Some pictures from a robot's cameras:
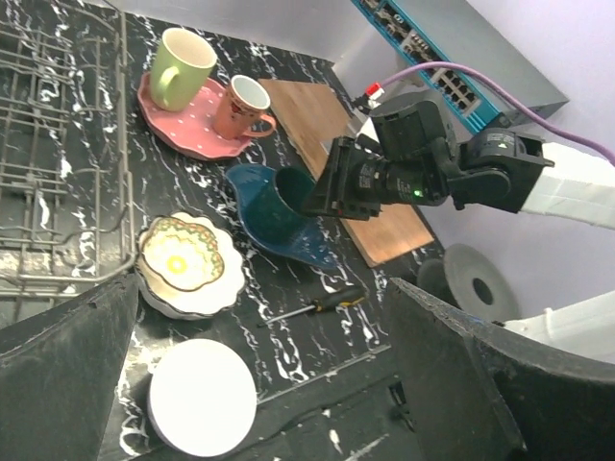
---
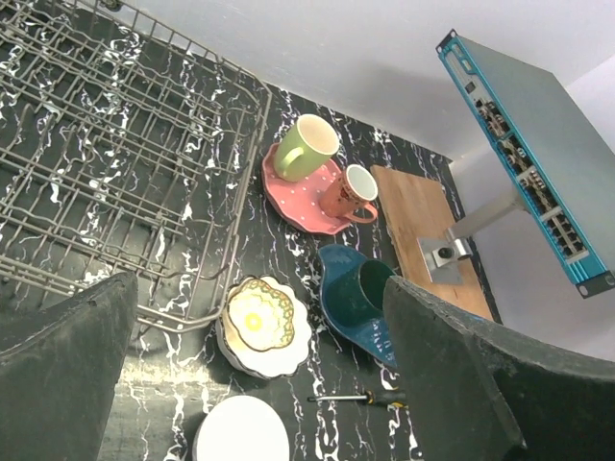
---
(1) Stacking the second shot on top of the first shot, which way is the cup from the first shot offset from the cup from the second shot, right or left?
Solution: left
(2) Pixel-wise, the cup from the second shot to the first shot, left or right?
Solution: left
